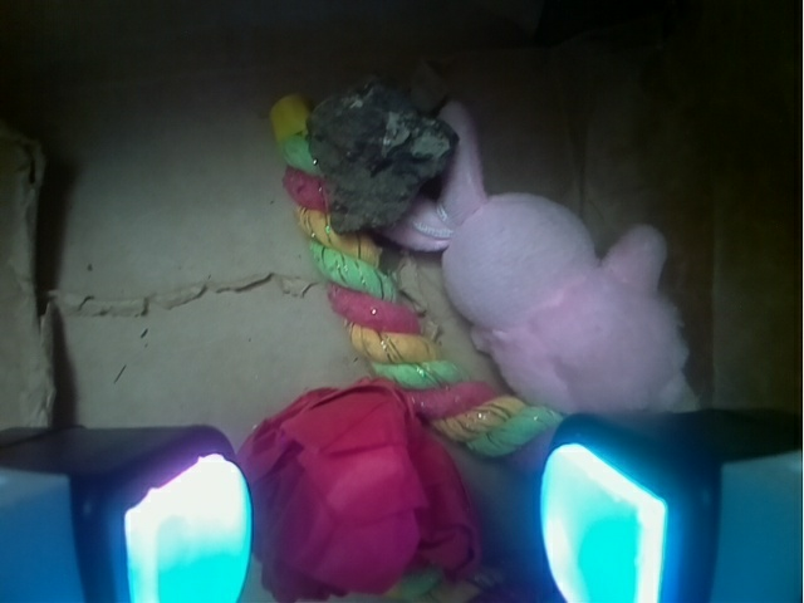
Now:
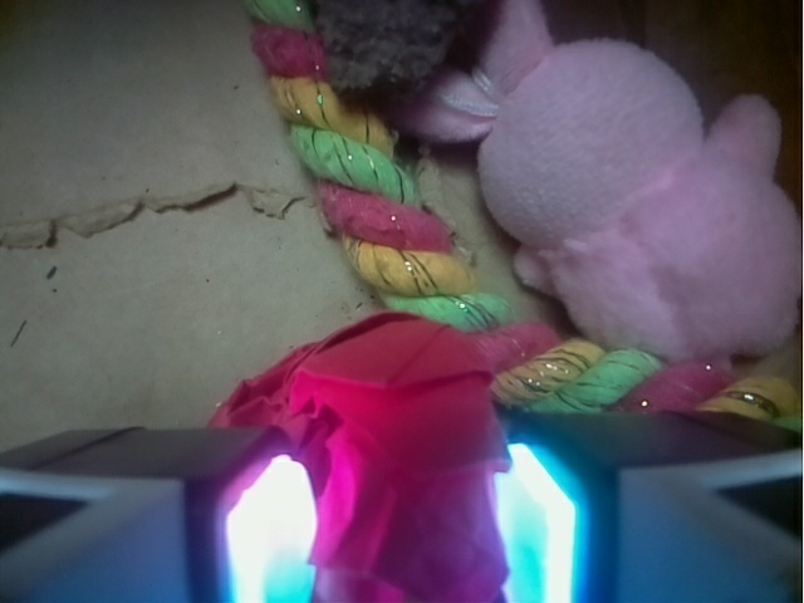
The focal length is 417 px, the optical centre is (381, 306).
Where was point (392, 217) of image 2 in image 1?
[373, 311]
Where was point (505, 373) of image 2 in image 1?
[452, 418]
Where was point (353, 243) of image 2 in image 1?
[349, 323]
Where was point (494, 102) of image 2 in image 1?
[450, 228]
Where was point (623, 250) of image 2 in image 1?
[529, 342]
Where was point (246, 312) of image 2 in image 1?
[276, 363]
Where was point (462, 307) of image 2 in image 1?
[421, 372]
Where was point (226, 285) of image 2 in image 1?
[263, 344]
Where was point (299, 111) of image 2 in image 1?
[314, 234]
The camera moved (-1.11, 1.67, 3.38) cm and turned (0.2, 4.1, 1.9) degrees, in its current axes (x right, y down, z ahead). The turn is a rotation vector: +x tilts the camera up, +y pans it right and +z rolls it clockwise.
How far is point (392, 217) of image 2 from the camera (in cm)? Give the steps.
Same point in image 1: (373, 311)
Lens distortion: small
Corrected for the turn = (373, 311) rotated by (-0.2, -4.1, -1.9) degrees = (343, 313)
Shift in y = 313 - 217 = 96 px
Pixels from centre = 313 - 306 = 7 px
Depth = (focal length * move down - pixels from centre * move ahead) / shift = (417 * 1.67 - 7 * 3.38) / 96 = (696.39 - 23.66) / 96 = 672.73 / 96 = 7.0 cm
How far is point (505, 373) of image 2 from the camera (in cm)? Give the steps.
Same point in image 1: (452, 418)
Lens distortion: small
Corrected for the turn = (452, 418) rotated by (-0.2, -4.1, -1.9) degrees = (425, 417)
Shift in x = 425 - 505 = -80 px
Pixels from centre = 425 - 381 = 44 px
Depth = (focal length * move right - pixels from centre * move ahead) / shift = (417 * (-1.11) - 44 * 3.38) / (-80) = (-462.87 - 148.72) / (-80) = -611.59 / (-80) = 7.6 cm
